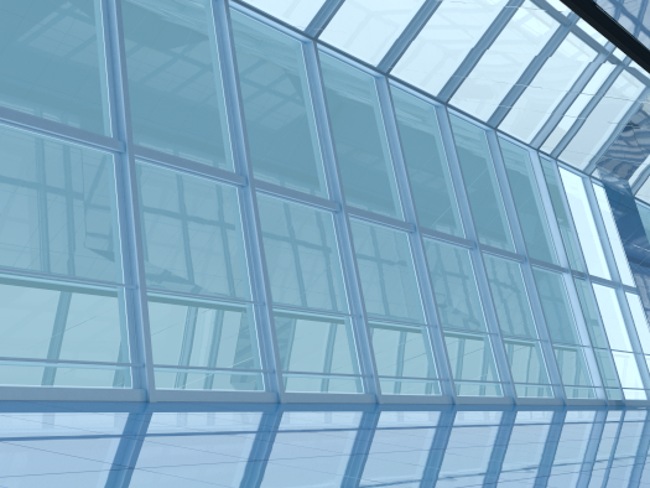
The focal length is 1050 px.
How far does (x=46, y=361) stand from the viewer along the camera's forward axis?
343 inches

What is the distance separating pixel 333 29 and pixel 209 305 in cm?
3176

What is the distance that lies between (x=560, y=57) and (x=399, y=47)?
2415 mm

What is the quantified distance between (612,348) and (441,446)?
42.6 feet

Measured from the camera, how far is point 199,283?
44.5m

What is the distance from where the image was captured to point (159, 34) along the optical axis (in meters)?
49.1

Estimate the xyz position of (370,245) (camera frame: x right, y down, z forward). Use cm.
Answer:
(165, -2, 3940)

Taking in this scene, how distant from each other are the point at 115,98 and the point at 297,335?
100 ft

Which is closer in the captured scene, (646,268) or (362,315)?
(362,315)

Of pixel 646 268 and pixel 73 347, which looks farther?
pixel 73 347

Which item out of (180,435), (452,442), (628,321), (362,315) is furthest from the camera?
(628,321)

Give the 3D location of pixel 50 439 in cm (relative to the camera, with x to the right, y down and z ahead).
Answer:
(-148, 101, 601)

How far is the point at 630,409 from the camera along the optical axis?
18905 millimetres

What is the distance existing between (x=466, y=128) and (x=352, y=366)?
9998 millimetres

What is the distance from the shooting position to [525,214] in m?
39.6

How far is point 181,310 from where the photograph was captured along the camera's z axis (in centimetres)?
4482

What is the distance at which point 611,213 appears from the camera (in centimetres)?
2041

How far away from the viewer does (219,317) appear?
4337cm

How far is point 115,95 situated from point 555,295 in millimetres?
30056

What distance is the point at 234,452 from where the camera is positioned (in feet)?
20.5

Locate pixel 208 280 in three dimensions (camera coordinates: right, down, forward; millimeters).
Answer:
(-4742, 1380, 44194)

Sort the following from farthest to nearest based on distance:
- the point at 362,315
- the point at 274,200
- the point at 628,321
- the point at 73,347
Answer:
the point at 73,347 → the point at 274,200 → the point at 628,321 → the point at 362,315

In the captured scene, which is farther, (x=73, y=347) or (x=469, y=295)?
(x=73, y=347)
